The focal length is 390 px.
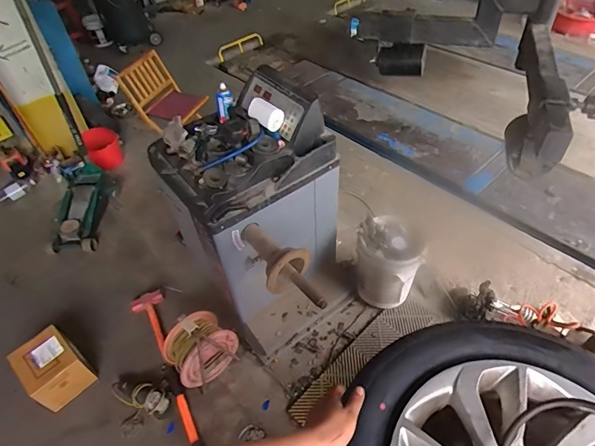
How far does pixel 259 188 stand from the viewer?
1.34 meters

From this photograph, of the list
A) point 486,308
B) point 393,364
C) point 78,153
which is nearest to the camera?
point 393,364

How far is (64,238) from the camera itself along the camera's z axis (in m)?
2.18

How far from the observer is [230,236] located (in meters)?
1.35

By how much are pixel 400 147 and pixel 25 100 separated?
223.5cm

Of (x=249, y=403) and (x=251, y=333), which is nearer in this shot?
(x=249, y=403)

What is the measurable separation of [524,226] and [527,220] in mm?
51

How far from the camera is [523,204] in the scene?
2.24m

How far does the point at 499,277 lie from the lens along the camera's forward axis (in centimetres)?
192.1

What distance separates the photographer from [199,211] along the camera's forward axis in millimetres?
1267

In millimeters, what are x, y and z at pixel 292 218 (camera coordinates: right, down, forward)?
(-21, -19, 1488)

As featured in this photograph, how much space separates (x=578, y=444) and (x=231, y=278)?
3.674ft

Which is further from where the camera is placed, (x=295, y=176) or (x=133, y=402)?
(x=133, y=402)

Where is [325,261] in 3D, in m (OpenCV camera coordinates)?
(0.142, 0.197, 1.972)

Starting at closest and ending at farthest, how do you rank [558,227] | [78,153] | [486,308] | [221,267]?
1. [221,267]
2. [486,308]
3. [558,227]
4. [78,153]

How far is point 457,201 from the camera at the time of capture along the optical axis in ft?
7.63

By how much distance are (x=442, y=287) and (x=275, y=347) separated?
898 mm

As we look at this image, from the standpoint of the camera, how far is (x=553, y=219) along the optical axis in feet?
7.00

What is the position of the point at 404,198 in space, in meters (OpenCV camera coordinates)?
(0.658, -0.152, 2.383)

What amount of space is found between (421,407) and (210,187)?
0.89 meters

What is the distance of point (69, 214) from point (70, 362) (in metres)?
0.97

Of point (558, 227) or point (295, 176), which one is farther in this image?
point (558, 227)

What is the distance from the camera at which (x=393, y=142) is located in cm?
268.1
